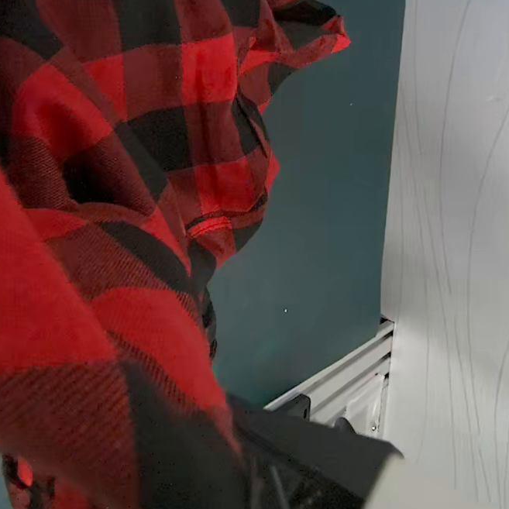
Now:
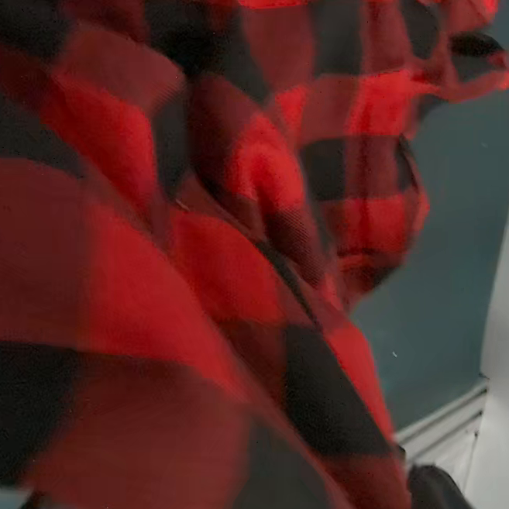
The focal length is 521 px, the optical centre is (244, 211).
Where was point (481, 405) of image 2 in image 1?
[389, 347]
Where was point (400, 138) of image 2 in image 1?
[241, 103]
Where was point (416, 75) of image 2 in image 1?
[250, 43]
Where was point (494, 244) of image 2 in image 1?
[379, 196]
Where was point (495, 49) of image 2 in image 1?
[331, 15]
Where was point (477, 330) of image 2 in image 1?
[373, 278]
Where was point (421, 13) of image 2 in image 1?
out of view
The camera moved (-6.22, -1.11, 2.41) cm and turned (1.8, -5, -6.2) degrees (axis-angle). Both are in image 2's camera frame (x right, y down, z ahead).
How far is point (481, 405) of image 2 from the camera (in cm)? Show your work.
Match in image 1: (389, 347)
Lens distortion: small, but non-square pixels can throw off triangulation
Depth by eye: about 64.0 cm
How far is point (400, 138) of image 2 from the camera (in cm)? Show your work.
Match in image 1: (241, 103)
Lens distortion: small, but non-square pixels can throw off triangulation
Depth by eye: about 35.2 cm
